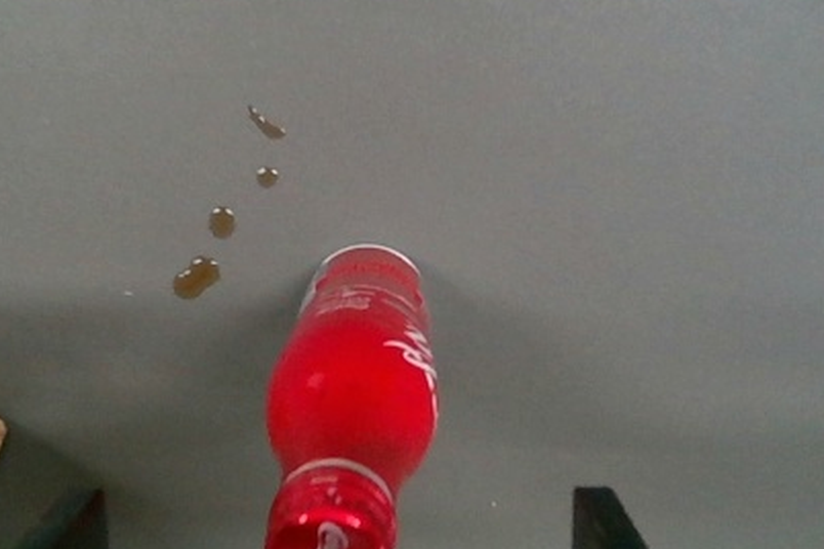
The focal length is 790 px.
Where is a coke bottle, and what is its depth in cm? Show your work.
Location: (351, 400)
Endpoints: (269, 430), (433, 432)
Apparent size = sqrt((433 - 269)**2 + (432 - 430)**2) = 164 px
Physical size ~ 4.6 cm
Depth = focal length * physical size / apparent size = 790 * 4.6 / 164 = 22.2 cm
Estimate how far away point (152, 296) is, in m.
0.343
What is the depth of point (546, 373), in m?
0.351
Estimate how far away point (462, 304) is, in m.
0.344
